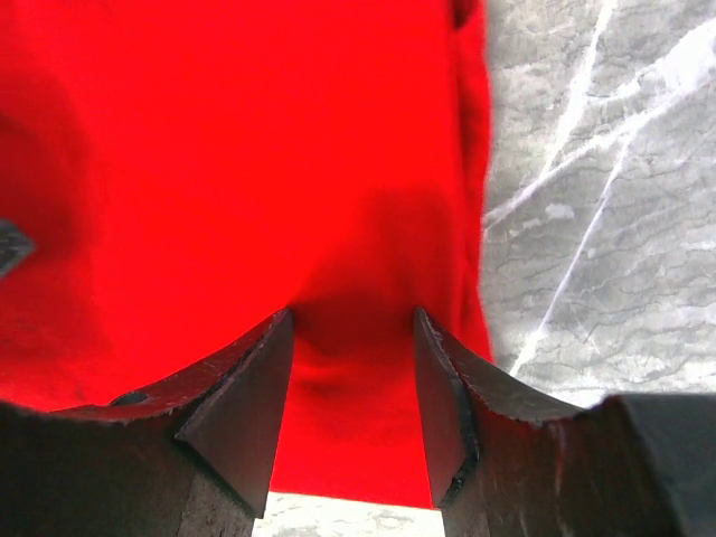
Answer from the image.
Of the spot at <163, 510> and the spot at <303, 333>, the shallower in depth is the spot at <163, 510>.
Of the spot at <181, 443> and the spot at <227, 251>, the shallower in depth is the spot at <181, 443>.
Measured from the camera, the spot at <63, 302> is eighteen centimetres away.
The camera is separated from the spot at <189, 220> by sixteen centimetres.
